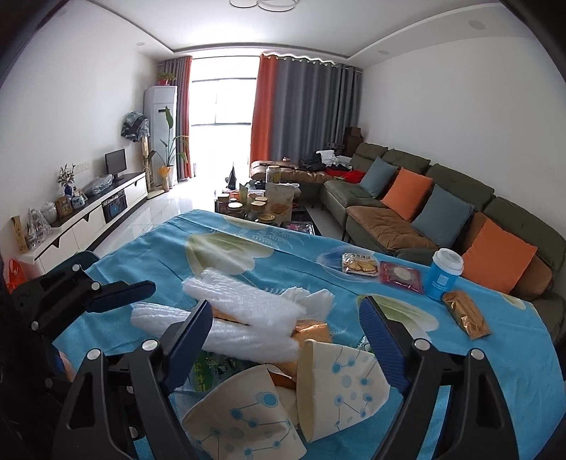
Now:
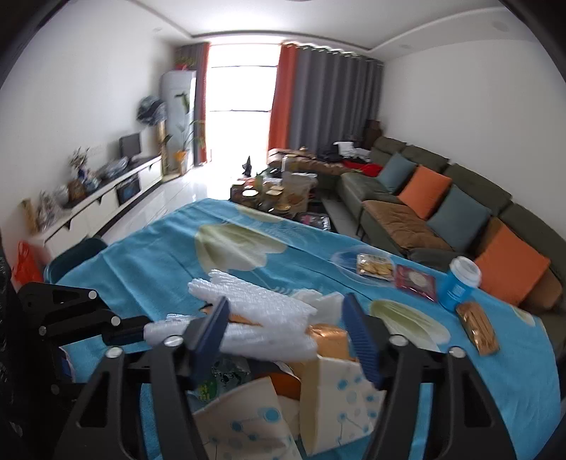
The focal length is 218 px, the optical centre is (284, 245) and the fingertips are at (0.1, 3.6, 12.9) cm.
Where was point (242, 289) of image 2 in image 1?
[234, 289]
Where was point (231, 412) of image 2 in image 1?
[229, 400]
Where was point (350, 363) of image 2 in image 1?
[341, 347]
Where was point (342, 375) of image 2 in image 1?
[335, 359]
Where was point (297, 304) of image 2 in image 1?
[285, 303]
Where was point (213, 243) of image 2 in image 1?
[203, 250]
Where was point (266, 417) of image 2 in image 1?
[265, 402]
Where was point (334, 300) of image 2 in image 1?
[321, 296]
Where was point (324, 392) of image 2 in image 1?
[319, 377]
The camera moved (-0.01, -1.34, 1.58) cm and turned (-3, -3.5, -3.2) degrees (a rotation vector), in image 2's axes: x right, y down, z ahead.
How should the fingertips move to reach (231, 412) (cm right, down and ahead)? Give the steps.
Same point in image 1: (229, 400)
Lens distortion: too large to triangulate
Depth by eye ~ 11.1 cm
Right of the camera ~ -3.6 cm
Down from the camera ~ 11.2 cm
Offset = (right, down, depth) - fingertips = (-3.6, 11.2, 11.1) - (0.1, 3.6, 12.9) = (-3.7, 7.6, -1.8) cm
Would closing now pinch that exact spot? no
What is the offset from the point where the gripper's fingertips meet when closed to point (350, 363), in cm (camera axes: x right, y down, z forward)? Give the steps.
Same point in image 1: (341, 347)
Lens distortion: too large to triangulate
Depth by eye ~ 14.3 cm
Right of the camera ~ 5.0 cm
Down from the camera ~ 9.0 cm
Offset = (right, down, depth) - fingertips = (5.0, 9.0, 14.3) - (0.1, 3.6, 12.9) = (4.9, 5.4, 1.4) cm
Would closing now pinch that exact spot? no
